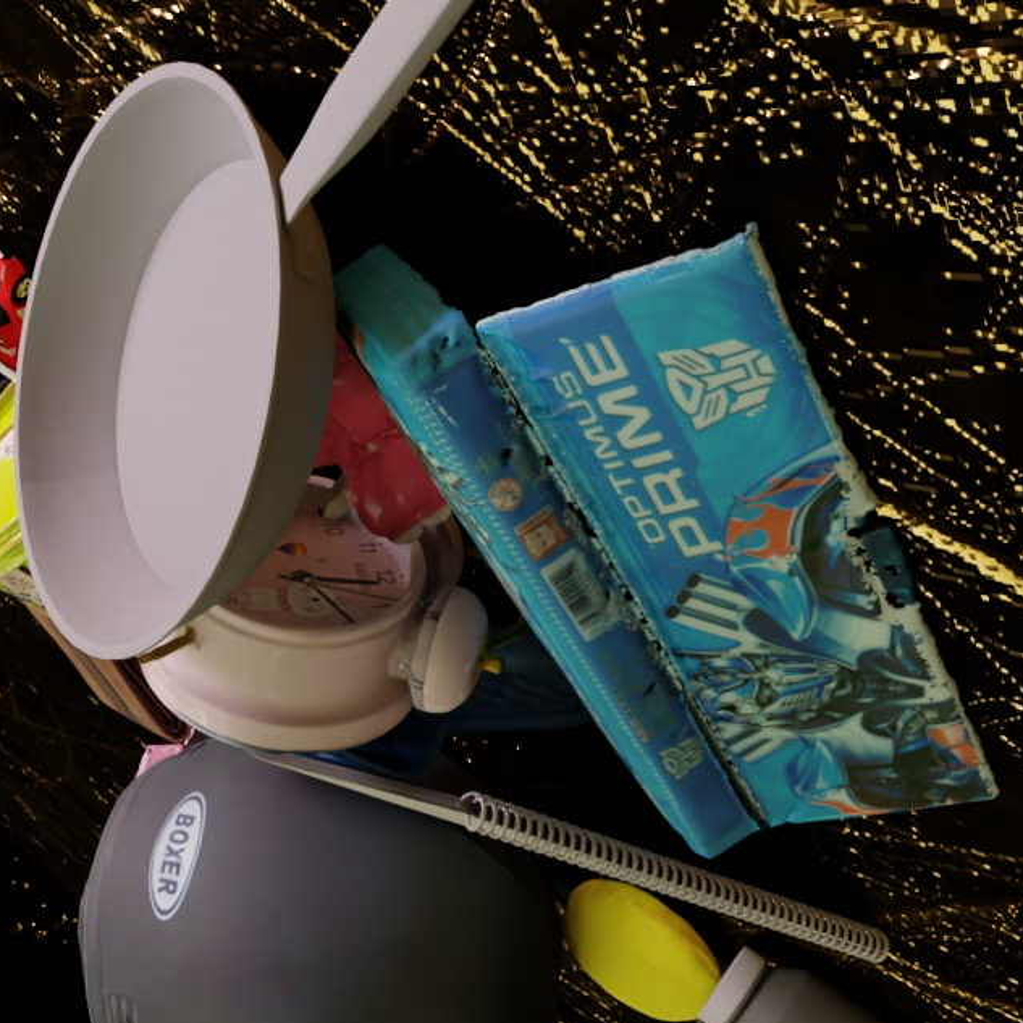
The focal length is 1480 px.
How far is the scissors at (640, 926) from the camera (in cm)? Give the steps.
Edge pixels: (565, 933), (709, 947)
Actual size across the line of sight ≈ 8.3 cm
Size in the image = sqrt((709 - 565)^2 + (947 - 933)^2) = 145 px
Depth = focal length * actual size / size in the image = 1480 * 8.3 / 145 = 84.7 cm
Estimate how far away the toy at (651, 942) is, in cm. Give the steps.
Edge pixels: (568, 897), (706, 1002)
Actual size across the line of sight ≈ 9.4 cm
Size in the image = sqrt((706 - 568)^2 + (1002 - 897)^2) = 173 px
Depth = focal length * actual size / size in the image = 1480 * 9.4 / 173 = 80.4 cm
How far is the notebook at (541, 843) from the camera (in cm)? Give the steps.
Edge pixels: (258, 750), (884, 956)
Actual size across the line of sight ≈ 29.5 cm
Size in the image = sqrt((884 - 258)^2 + (956 - 750)^2) = 659 px
Depth = focal length * actual size / size in the image = 1480 * 29.5 / 659 = 66.3 cm
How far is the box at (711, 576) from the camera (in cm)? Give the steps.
Edge pixels: (336, 276), (994, 792)
Actual size across the line of sight ≈ 27.9 cm
Size in the image = sqrt((994 - 336)^2 + (792 - 276)^2) = 836 px
Depth = focal length * actual size / size in the image = 1480 * 27.9 / 836 = 49.4 cm
